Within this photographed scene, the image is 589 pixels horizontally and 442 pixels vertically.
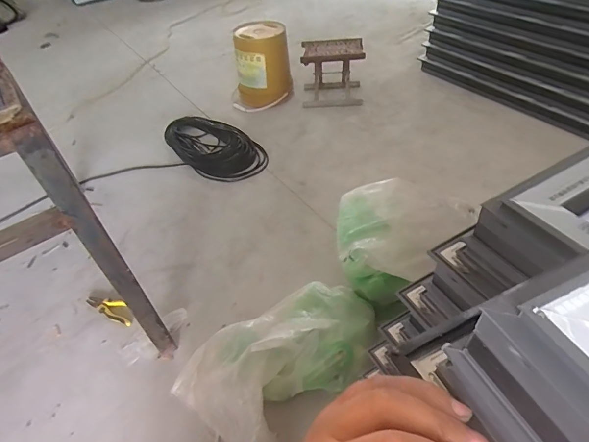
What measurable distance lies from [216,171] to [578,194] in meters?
1.471

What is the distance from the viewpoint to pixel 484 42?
1.855 metres

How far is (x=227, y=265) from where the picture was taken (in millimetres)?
1314

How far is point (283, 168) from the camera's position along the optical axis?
1.650 m

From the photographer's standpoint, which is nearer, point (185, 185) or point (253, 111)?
point (185, 185)

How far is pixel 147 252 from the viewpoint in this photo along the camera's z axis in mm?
1351

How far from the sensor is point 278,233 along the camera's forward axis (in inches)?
52.80

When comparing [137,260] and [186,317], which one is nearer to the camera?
[186,317]

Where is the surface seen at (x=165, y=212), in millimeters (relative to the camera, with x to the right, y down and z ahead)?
(-511, -34, 1517)

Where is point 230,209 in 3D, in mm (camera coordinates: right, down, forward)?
(-252, -43, 1495)

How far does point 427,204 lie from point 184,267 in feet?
2.650

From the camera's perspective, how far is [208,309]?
46.93 inches

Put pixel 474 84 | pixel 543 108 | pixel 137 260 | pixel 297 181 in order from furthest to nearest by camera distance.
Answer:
1. pixel 474 84
2. pixel 543 108
3. pixel 297 181
4. pixel 137 260

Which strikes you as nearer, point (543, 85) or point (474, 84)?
point (543, 85)

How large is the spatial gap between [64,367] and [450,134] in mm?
1692

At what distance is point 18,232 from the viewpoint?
654mm

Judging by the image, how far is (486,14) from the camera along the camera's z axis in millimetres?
1801

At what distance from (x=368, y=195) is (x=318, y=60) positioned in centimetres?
110.6

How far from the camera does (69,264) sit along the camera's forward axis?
4.325 ft

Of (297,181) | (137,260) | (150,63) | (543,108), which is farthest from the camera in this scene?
(150,63)

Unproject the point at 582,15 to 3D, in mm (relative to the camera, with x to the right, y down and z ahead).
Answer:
(1149, -821, 1525)

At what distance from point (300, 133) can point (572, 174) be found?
1.598 metres

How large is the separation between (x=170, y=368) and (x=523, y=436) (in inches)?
40.58
